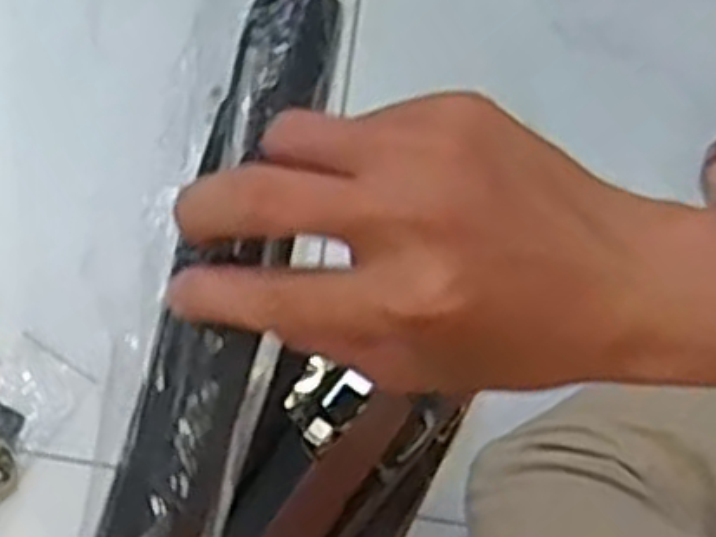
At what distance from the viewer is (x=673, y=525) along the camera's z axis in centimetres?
69.4

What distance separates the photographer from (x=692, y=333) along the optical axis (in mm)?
355

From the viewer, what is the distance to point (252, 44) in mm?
368

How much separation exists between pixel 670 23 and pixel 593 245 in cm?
87.1

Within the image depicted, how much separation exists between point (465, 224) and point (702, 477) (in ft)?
1.62

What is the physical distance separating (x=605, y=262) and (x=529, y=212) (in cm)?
3.1

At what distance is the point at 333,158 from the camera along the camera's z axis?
1.121 feet

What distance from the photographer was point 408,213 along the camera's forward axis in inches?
12.57

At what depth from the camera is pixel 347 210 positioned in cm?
31.8

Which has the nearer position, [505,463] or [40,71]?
[505,463]

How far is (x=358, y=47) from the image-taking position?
3.793 feet

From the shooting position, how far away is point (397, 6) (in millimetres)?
1170

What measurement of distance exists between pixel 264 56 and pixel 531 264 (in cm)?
11.0

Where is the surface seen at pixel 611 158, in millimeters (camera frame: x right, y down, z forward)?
(253, -110, 1189)

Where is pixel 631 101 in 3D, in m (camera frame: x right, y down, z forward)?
(0.269, -0.165, 1.176)

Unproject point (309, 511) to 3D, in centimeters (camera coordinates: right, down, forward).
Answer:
(-3.4, 17.1, 78.1)

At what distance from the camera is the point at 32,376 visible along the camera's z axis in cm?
91.8

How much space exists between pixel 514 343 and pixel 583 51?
0.89 meters

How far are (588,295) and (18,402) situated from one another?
670mm
